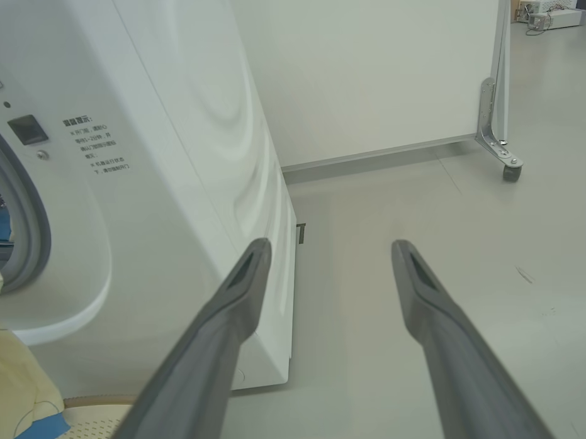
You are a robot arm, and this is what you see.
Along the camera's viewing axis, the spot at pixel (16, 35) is 198 mm out.
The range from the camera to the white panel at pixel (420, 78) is 820 mm.
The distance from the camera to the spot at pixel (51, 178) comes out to 280 mm.
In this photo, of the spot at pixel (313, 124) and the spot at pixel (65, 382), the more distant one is the spot at pixel (313, 124).
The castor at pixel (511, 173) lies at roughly 784 mm from the camera.
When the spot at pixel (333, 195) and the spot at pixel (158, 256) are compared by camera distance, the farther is the spot at pixel (333, 195).
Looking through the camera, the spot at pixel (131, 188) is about 265 mm away.
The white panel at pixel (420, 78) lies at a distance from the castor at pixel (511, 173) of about 359 mm.
